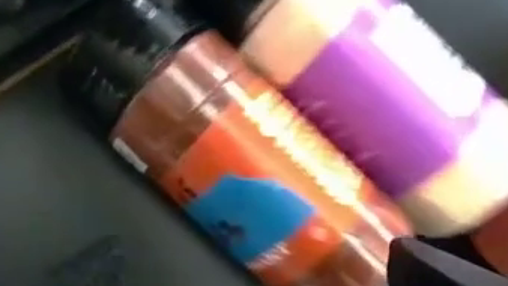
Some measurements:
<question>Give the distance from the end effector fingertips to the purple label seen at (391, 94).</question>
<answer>2.9 in</answer>
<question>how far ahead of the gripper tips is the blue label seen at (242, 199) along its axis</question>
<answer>1.3 in</answer>
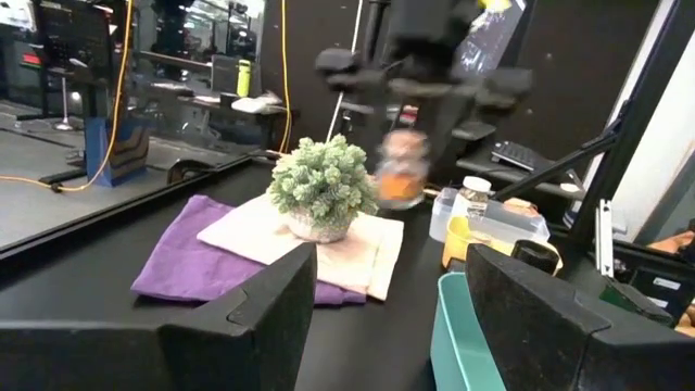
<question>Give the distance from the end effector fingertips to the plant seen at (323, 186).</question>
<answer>13.0 in</answer>
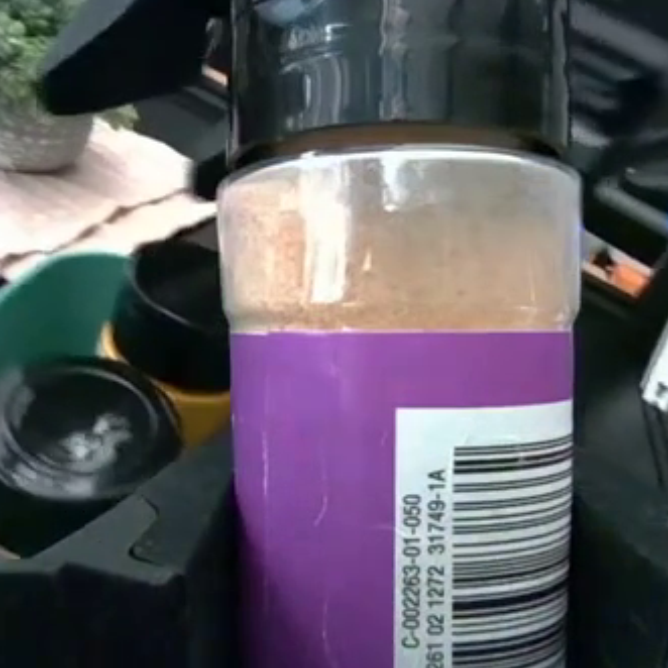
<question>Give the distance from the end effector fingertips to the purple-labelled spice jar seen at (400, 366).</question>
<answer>1.8 in</answer>
